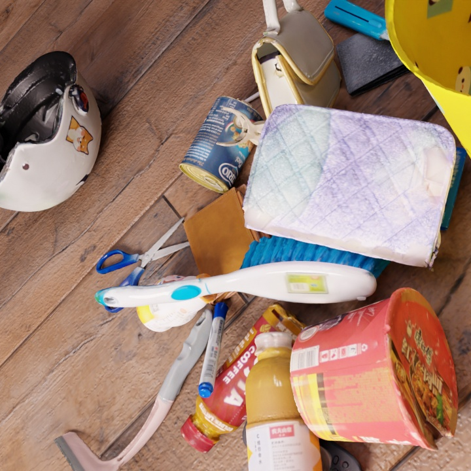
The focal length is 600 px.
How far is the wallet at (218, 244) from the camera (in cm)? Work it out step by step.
Edge pixels: (206, 206), (234, 294)
True span ≈ 11.7 cm
Apparent span = √((234 - 206)² + (294 - 206)²) = 92 px
Depth = focal length · true span / apparent span = 600 · 11.7 / 92 = 76.3 cm
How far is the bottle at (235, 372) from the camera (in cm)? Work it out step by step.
Edge pixels: (291, 314), (193, 447)
True span ≈ 17.9 cm
Apparent span = √((291 - 193)² + (447 - 314)²) = 165 px
Depth = focal length · true span / apparent span = 600 · 17.9 / 165 = 65.1 cm
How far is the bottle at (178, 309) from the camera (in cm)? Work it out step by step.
Edge pixels: (142, 323), (203, 299)
True span ≈ 8.1 cm
Apparent span = √((203 - 142)² + (323 - 299)²) = 66 px
Depth = focal length · true span / apparent span = 600 · 8.1 / 66 = 73.6 cm
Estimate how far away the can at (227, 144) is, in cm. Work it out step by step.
Edge pixels: (247, 102), (201, 185)
True span ≈ 12.7 cm
Apparent span = √((247 - 201)² + (185 - 102)²) = 95 px
Depth = focal length · true span / apparent span = 600 · 12.7 / 95 = 80.2 cm
